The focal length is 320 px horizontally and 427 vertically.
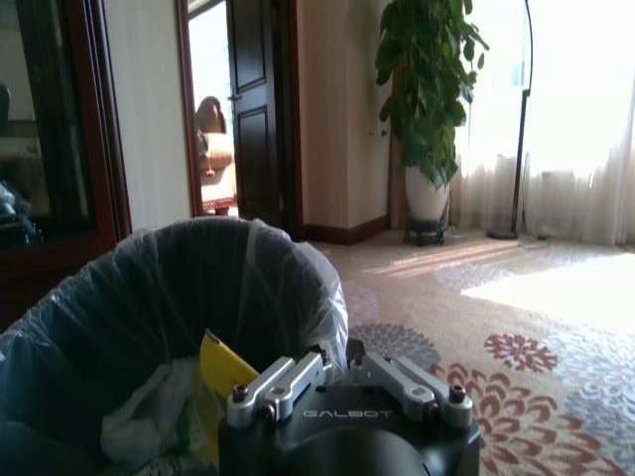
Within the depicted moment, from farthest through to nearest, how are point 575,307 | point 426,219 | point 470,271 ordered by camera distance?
point 426,219, point 470,271, point 575,307

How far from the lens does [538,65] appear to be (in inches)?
90.18

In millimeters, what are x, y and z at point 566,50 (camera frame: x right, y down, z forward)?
(1677, -995, 2181)

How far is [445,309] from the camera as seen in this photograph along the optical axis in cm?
137.6

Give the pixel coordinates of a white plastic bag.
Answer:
(149, 421)

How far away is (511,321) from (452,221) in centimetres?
164.9

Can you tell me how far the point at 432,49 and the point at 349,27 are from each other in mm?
571

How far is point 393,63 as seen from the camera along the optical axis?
2.095 meters

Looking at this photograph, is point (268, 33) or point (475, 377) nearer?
point (475, 377)

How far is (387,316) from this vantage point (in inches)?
52.69

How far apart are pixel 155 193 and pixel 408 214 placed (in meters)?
1.690

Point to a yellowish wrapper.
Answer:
(220, 365)

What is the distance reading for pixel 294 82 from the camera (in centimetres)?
239.9

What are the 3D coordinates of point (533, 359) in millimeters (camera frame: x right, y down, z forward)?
(683, 277, 1027)

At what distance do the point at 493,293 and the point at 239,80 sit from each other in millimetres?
2326

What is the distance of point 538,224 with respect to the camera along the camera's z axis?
2381 millimetres

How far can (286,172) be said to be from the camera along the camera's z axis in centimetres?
253.0

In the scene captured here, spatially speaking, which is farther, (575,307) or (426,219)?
(426,219)

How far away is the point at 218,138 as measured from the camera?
11.783 ft
